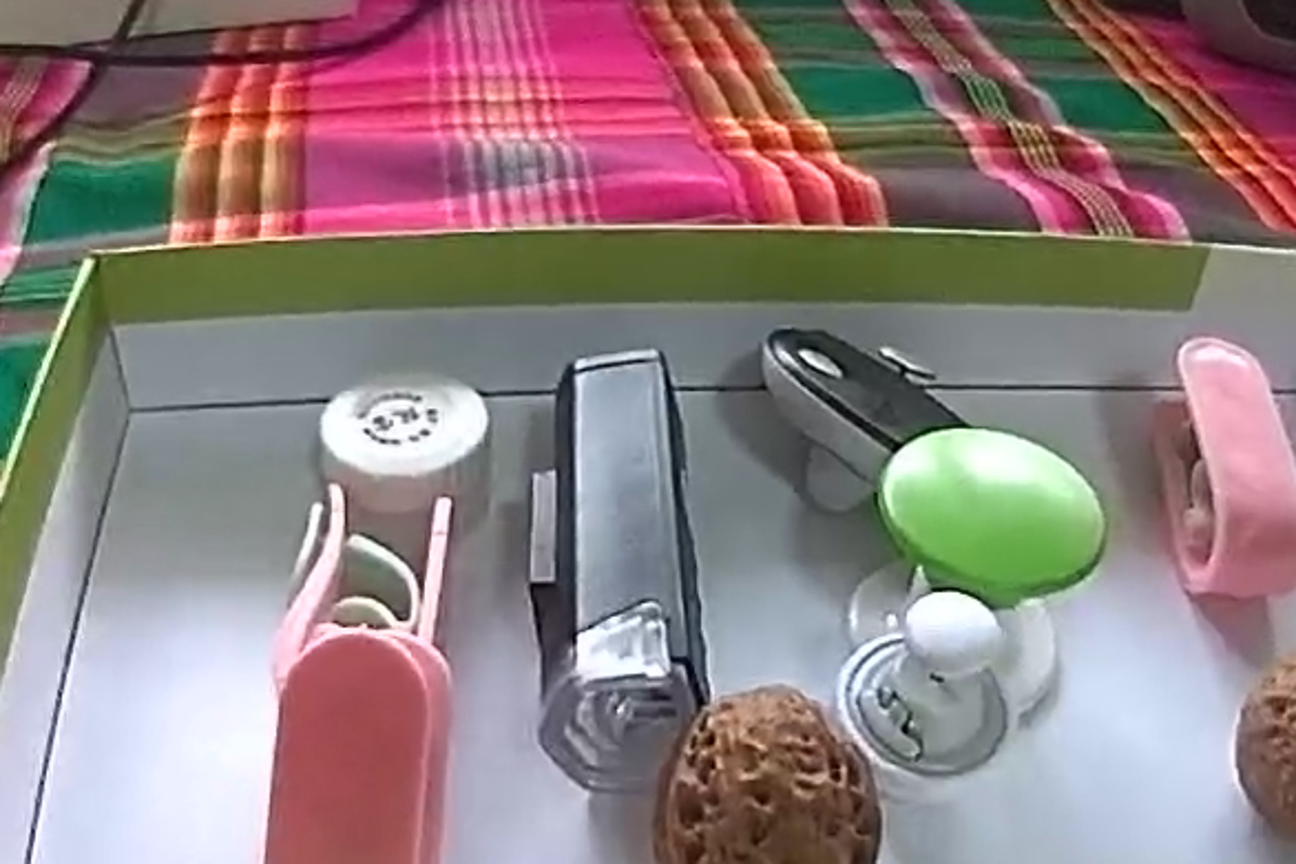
<question>Reading the picture downward from its upper edge, which comes last, the pink clip or the green knob?</question>
<answer>the pink clip</answer>
<question>Answer true or false: the green knob is to the left of the black flashlight.</question>
<answer>false</answer>
<question>Looking from the camera, should the label 'the green knob is on the right of the pink clip' be rejected?</question>
<answer>no</answer>
<question>Of right or left, which half of the picture lacks the pink case at x=1241, y=467?</question>
<answer>left</answer>
<question>With pixel x increasing to the right, is the shallow box at x=1104, y=279's x-coordinate minus the image centre's x positive or negative?</question>
<answer>positive</answer>
